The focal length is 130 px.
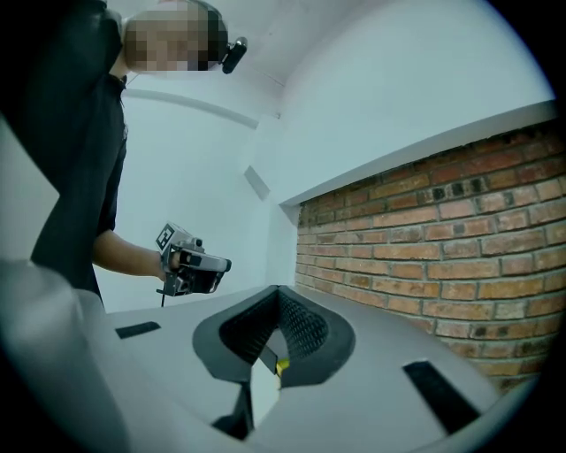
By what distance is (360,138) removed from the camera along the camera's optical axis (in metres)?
0.394

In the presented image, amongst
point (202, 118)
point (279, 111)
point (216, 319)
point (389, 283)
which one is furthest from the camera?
point (279, 111)

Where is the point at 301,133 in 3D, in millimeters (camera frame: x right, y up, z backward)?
(127, 565, -739)

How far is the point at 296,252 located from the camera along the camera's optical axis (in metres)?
0.852

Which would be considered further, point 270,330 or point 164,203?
point 164,203

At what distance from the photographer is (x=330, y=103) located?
0.542 meters

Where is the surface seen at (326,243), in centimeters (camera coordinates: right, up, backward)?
(23.5, -10.6, -65.6)

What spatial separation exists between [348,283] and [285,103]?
5.199ft

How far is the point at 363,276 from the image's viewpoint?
45.7 centimetres

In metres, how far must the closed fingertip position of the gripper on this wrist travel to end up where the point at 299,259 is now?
0.742

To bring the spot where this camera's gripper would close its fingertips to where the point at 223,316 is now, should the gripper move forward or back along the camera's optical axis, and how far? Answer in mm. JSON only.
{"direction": "back", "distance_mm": 45}

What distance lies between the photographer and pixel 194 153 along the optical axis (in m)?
0.769

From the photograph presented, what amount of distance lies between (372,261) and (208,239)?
862mm

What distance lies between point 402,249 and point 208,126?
138.5 cm

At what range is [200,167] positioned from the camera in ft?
2.573

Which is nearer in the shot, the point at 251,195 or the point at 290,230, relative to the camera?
the point at 290,230

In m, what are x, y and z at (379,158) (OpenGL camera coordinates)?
(0.311, 0.202, -0.339)

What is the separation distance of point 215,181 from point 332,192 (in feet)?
2.453

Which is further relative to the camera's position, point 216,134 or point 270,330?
point 216,134

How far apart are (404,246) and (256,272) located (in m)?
0.765

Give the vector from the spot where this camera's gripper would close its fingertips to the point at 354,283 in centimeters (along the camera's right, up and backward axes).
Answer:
(31.1, -19.8, -37.8)

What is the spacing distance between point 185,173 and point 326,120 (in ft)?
2.931

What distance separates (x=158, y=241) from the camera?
0.798 ft

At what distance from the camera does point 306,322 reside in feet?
0.238

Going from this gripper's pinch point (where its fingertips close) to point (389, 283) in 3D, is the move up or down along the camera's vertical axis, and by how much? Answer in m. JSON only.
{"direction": "down", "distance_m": 0.159}

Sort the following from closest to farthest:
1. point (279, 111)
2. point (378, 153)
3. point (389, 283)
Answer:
point (378, 153) < point (389, 283) < point (279, 111)

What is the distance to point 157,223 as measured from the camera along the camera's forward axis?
24.15 inches
